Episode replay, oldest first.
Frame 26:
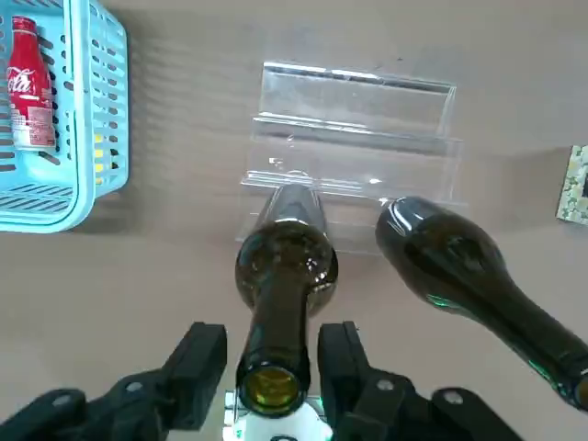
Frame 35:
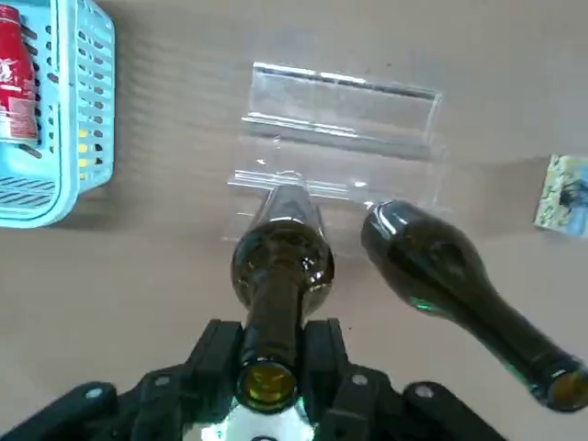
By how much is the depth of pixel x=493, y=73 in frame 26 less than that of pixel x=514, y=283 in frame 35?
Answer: 0.093 m
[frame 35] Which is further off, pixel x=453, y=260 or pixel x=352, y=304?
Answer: Pixel x=352, y=304
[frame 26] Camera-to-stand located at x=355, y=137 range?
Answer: 0.565 m
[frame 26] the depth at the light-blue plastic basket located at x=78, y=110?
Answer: 0.387 m
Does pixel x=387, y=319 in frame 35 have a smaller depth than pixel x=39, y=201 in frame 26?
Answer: No
